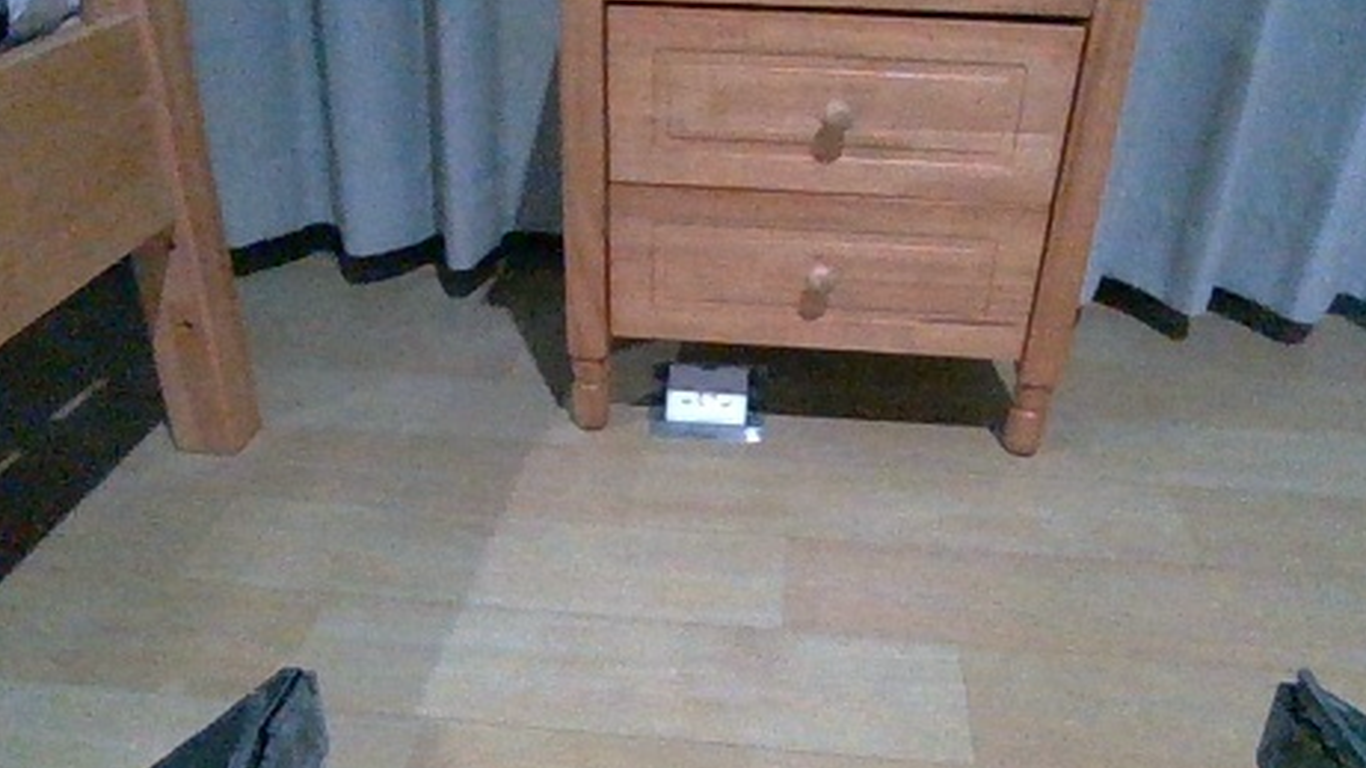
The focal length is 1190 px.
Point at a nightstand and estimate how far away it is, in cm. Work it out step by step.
Location: (845, 63)
Endpoints: (563, 121), (1110, 158)
Apparent span = √((1110 - 563)² + (158 - 121)²) = 548 px
Real span ≈ 43.2 cm
Depth = focal length · real span / apparent span = 1190 · 43.2 / 548 = 93.8 cm
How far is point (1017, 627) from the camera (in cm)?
91.6
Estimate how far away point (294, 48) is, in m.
1.264
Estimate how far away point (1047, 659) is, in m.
0.882
